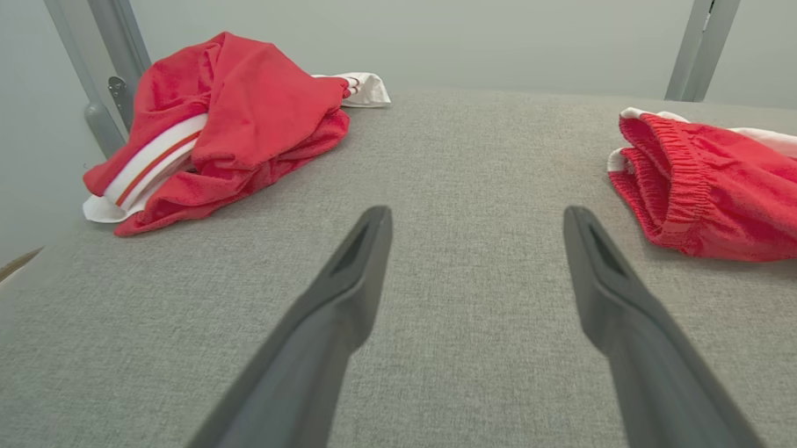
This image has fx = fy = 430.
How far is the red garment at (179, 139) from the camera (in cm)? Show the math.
Actual size ≈ 17.4 cm
Edges: (86, 186), (310, 75)
Size in pixels = √((310 − 86)² + (186 − 75)²) = 250 px
Depth = focal length × actual size ÷ size in pixels = 430 × 17.4 ÷ 250 = 29.9 cm
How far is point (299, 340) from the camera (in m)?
0.069
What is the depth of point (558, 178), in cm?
32.2
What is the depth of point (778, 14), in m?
0.707
